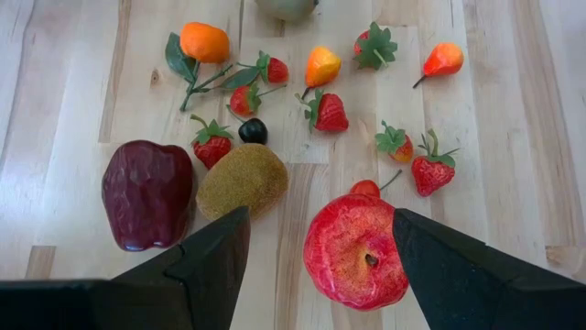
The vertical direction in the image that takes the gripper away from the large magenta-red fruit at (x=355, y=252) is up.
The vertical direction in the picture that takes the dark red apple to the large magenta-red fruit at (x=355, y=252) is down.
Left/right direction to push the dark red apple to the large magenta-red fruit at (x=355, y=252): right.
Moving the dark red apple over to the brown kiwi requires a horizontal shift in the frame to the right.
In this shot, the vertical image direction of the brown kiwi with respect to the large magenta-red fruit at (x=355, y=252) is up.
